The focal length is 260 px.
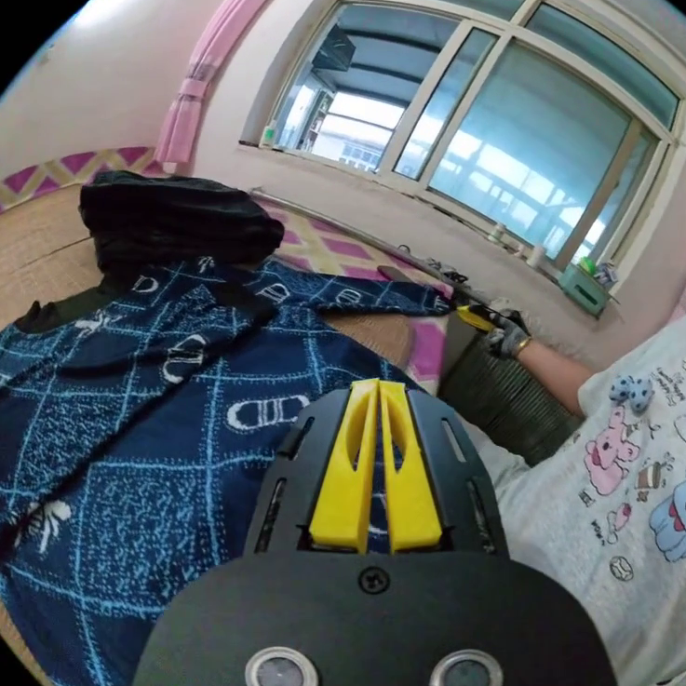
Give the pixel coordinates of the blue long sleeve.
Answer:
(147, 427)

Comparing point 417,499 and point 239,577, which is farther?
point 417,499

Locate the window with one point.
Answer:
(482, 120)

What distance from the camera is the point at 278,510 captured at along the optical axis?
0.213 feet

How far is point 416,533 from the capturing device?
0.053m

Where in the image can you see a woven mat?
(7,269)

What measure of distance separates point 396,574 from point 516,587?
0.027 metres

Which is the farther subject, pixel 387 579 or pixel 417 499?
pixel 417 499

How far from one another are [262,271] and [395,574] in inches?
25.23

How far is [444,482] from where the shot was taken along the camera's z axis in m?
0.066

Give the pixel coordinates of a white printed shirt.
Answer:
(678,502)

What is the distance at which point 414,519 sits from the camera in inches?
2.26

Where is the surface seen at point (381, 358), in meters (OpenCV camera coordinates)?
(0.062, 0.026, 0.427)

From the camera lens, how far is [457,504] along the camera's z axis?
0.059m

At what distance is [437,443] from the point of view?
0.263 ft

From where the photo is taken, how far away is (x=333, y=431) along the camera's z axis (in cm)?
9.0

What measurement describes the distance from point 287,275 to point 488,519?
636mm

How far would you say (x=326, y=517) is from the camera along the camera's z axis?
61 mm

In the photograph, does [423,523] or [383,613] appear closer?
[383,613]

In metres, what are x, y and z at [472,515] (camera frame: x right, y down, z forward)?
(0.034, 0.046, 0.055)

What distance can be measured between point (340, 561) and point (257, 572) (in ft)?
0.063
